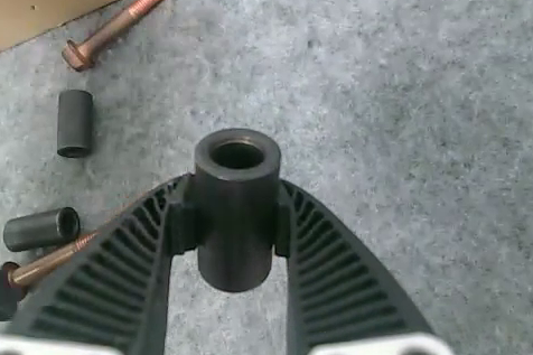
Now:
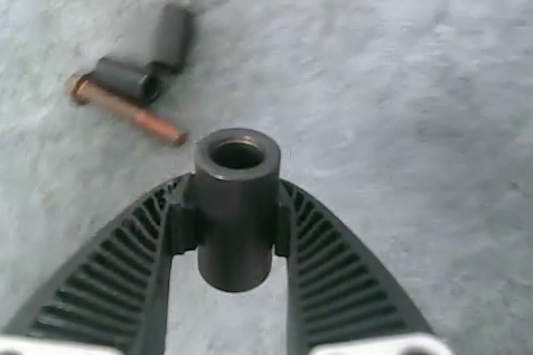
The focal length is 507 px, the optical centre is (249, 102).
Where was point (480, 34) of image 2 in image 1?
[351, 48]
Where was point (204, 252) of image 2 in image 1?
on the gripper
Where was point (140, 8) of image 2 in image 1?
[39, 101]
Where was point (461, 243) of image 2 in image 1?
[381, 246]
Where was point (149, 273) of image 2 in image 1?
on the gripper
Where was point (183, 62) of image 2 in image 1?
[91, 141]
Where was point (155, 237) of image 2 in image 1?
on the gripper
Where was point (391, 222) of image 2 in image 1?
hidden
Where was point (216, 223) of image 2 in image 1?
on the gripper
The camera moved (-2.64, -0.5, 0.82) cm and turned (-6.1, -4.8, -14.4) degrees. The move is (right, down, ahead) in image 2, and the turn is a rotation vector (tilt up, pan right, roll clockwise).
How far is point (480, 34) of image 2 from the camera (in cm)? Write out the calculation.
Match in image 1: (351, 48)
Lens distortion: small
With the camera's turn undone = (351, 48) rotated by (6.1, 4.8, 14.4) degrees = (415, 25)
Parallax in x = 415 − 480 = -65 px
Pixels from centre = 415 − 249 = 166 px
Depth = (focal length × move right − pixels from centre × move ahead) / parallax = (507 × (-2.64) − 166 × 0.82) / (-65) = (-1338.48 − 136.12) / (-65) = -1474.6 / (-65) = 22.7 cm
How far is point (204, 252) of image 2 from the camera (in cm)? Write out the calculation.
Match in image 1: it moves with the camera, so can't triangulate
Depth ≈ 12.4 cm
